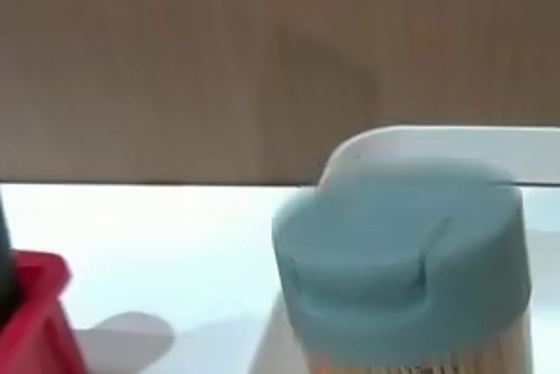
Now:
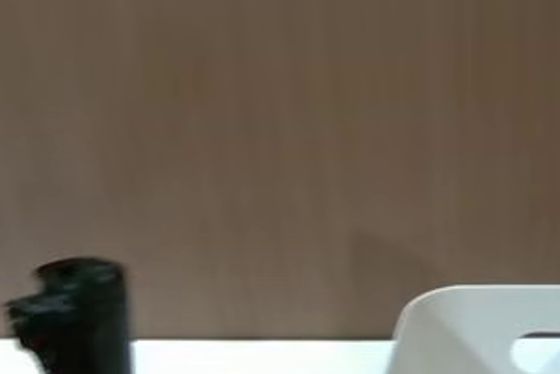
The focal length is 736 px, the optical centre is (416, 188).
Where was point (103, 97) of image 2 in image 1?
out of view
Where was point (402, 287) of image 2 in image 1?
[345, 129]
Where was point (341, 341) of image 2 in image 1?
[278, 189]
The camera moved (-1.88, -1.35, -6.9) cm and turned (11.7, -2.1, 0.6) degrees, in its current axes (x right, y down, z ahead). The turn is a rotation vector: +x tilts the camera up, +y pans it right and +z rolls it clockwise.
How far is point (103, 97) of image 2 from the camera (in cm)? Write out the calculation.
In image 1: out of view, so can't triangulate
Depth by eye ≈ 52.4 cm
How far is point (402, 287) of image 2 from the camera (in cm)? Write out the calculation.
In image 1: (345, 129)
Lens distortion: small
Corrected for the turn = (345, 129) rotated by (-11.7, 2.1, -0.6) degrees = (372, 280)
Disparity in x = 372 − 402 = -30 px
Pixels from centre = 372 − 416 = -44 px
Depth = (focal length × move right − pixels from centre × move ahead) / disparity = (736 × (-1.88) − (-44) × (-6.9)) / (-30) = (-1383.68 − 303.6) / (-30) = -1687.28 / (-30) = 56.2 cm
